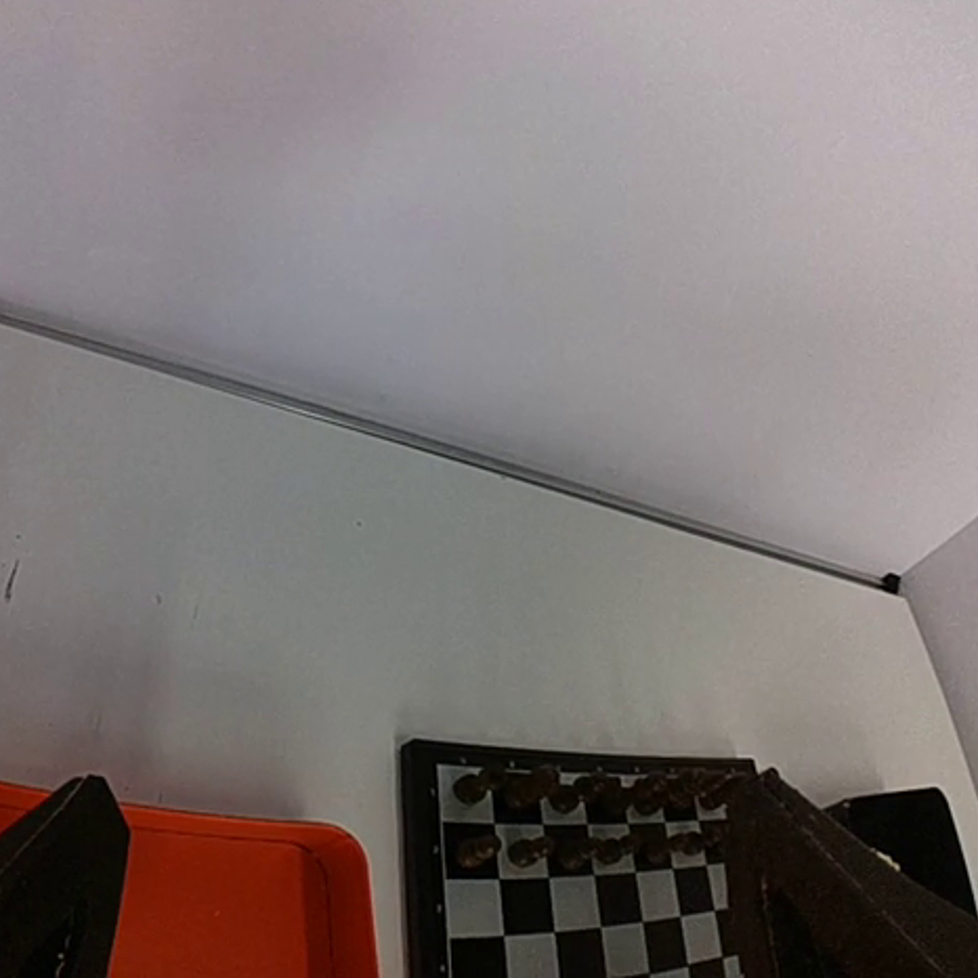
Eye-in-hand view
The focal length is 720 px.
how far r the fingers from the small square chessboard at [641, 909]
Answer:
about 35.2 centimeters
